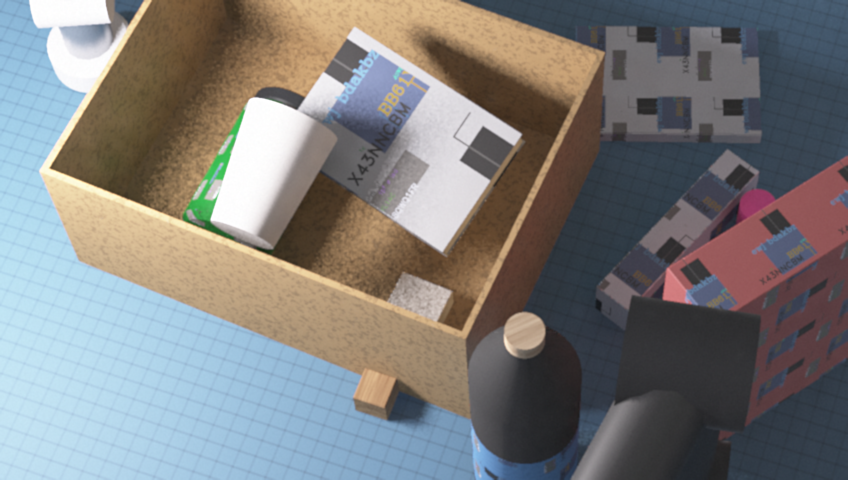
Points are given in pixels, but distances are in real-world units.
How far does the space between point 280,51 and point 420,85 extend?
0.239 metres

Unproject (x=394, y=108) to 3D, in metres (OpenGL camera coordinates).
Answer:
(-0.026, 0.116, -1.787)

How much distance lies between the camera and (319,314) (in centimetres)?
173.3

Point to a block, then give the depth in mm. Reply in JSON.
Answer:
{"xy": [376, 394], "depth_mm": 1774}

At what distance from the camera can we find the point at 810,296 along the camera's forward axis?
62.71 inches

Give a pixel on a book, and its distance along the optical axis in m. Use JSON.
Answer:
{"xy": [408, 141], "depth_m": 1.781}

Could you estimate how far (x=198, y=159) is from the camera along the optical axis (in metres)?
1.925

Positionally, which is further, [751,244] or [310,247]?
[310,247]

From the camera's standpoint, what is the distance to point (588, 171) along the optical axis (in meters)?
1.898

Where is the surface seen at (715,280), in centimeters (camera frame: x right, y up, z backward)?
(22.1, -3.1, -152.8)

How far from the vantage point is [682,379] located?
132.4 centimetres

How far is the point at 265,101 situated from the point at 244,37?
0.912ft

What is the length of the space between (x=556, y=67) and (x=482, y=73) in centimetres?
9.2

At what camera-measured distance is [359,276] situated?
1.859 metres

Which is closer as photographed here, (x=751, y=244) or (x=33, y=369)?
(x=751, y=244)

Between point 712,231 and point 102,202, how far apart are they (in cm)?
55.1

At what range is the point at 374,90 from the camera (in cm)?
179.3

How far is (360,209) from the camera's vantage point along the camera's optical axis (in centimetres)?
189.1

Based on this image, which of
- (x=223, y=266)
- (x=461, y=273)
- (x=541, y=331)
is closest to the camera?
(x=541, y=331)
